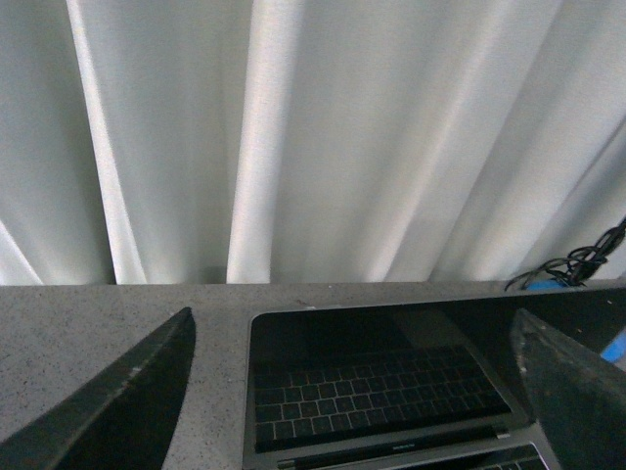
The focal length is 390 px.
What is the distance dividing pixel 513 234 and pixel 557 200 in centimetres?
7.3

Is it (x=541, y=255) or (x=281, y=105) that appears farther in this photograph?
(x=541, y=255)

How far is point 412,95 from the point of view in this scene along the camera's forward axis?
39.9 cm

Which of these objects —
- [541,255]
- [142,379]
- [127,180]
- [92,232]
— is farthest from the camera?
[541,255]

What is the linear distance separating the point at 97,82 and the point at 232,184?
0.173 meters

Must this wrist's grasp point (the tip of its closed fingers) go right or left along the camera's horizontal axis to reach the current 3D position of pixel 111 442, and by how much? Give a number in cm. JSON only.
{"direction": "left", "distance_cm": 4.3}

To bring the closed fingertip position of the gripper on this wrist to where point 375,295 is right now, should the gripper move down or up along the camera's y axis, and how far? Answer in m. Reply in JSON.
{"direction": "down", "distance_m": 0.052}

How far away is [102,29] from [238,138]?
0.509ft

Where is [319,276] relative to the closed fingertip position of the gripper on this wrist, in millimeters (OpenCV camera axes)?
(0, 29, 446)

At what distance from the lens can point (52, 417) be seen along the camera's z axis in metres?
0.062

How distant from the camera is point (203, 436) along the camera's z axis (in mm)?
349

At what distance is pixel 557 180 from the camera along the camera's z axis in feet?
1.556

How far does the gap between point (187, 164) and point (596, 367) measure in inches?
15.30

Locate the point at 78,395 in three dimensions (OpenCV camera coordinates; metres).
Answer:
(-0.041, 0.027, 0.067)

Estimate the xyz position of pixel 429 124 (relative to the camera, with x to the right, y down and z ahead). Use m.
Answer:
(0.124, -0.123, 0.414)

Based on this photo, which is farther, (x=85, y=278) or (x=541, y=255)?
(x=541, y=255)

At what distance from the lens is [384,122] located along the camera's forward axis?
415 mm

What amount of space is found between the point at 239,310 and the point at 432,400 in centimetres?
41.6

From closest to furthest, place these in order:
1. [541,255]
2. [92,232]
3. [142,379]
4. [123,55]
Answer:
[142,379], [123,55], [92,232], [541,255]

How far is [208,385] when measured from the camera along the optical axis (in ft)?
1.270

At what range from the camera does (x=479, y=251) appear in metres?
0.575

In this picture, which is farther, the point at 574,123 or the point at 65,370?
the point at 574,123

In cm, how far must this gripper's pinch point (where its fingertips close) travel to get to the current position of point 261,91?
27.1

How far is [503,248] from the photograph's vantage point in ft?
1.818

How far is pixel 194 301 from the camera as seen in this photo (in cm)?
46.5

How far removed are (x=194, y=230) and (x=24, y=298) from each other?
198 mm

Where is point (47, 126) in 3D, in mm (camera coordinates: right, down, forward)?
(-238, -102, 346)
